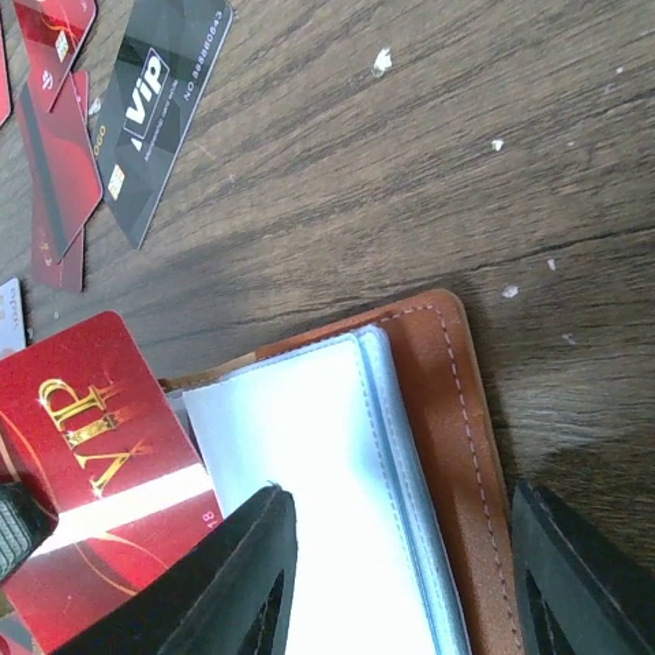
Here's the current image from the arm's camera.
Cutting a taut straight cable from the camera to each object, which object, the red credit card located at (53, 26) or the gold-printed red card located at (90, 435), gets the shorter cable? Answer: The gold-printed red card.
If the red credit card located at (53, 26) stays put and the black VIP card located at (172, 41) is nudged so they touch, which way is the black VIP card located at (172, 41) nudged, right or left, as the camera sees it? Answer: Left.
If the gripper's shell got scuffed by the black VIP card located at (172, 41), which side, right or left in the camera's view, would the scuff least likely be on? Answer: Right.
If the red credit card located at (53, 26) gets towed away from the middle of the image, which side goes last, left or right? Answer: Right.
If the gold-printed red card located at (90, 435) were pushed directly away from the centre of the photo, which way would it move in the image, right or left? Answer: Left.
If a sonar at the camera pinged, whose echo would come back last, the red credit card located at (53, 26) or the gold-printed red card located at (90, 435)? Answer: The red credit card.
